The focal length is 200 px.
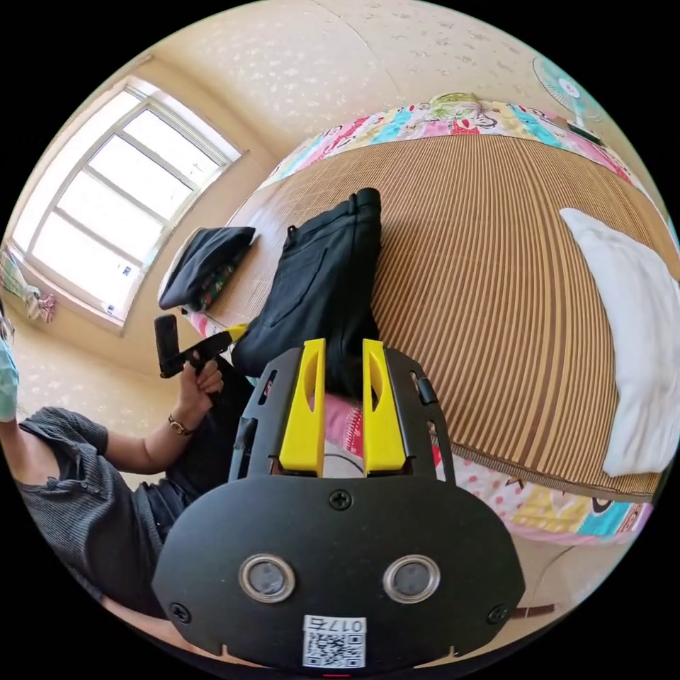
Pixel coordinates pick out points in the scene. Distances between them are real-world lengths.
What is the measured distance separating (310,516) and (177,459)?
55.6cm

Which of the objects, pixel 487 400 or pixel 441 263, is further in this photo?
pixel 441 263

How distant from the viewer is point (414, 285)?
0.847 feet

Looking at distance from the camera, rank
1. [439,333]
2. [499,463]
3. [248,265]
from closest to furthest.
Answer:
[499,463] < [439,333] < [248,265]

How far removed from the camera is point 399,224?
0.316 m

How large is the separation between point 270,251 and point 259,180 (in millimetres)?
1626

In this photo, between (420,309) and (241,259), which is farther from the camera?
(241,259)

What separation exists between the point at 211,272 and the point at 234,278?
3.16 inches

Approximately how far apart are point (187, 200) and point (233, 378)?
1841mm

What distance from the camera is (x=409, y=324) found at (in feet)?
0.803

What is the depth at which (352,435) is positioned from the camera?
0.239m

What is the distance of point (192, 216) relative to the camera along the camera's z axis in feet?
3.749

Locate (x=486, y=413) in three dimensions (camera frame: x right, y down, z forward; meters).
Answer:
(0.152, 0.069, 0.166)

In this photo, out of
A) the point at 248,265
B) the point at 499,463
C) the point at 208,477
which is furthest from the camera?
the point at 248,265

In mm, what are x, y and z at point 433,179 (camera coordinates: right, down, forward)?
(209, -377, 323)

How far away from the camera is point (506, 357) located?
0.566ft

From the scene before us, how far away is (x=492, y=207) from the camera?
0.755 ft

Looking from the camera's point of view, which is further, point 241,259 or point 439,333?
point 241,259

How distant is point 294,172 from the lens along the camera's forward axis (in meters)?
0.809

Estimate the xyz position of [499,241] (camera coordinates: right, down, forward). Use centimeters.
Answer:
(23.5, -15.6, 21.3)

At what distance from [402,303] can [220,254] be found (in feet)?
1.976

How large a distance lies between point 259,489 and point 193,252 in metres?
0.903

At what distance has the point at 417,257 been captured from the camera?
273mm
